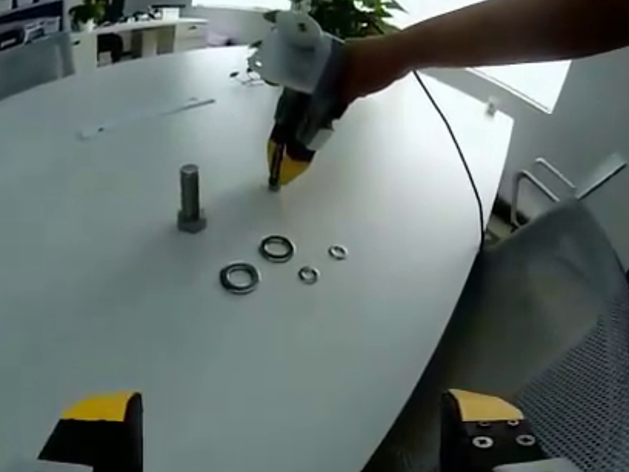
how far is it pixel <319, 140> to pixel <162, 29>
Answer in centimeters. A rough figure will do. Answer: 298 cm.
Pixel <166, 42> is less than 500 cm from camera, true? Answer yes or no. Answer: Yes.
Camera-to-pixel <162, 29> range? Answer in centimeters. A rough figure will do. Answer: 230 cm.
Depth comparison between pixel <357, 117> and pixel <69, 189>: which is farther? Answer: Pixel <357, 117>.
What's the distance to pixel <337, 116> from the camera position? Answer in centimeters. A rough figure will do. Answer: 33 cm.
how far away is pixel <319, 140> from the camera in this shot
Answer in centimeters. A rough figure will do. Answer: 34 cm.
Is it more than 71 cm from the camera to pixel <400, 91>? Answer yes or no. Answer: Yes.
